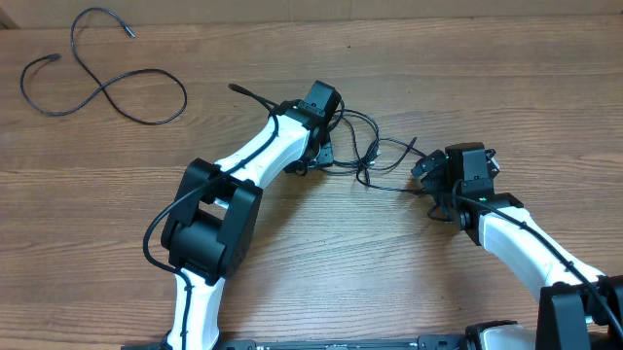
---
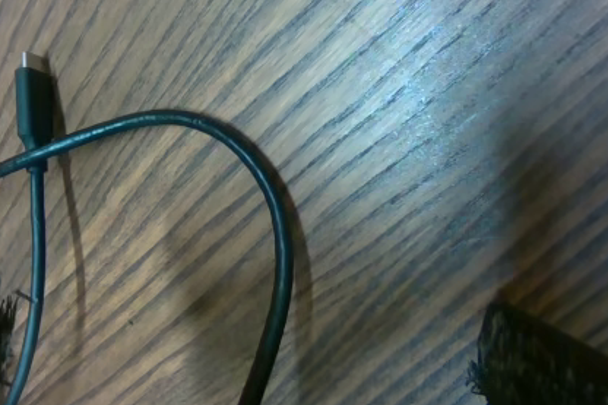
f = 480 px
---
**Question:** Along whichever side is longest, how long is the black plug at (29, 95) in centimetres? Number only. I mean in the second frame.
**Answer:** 3.4

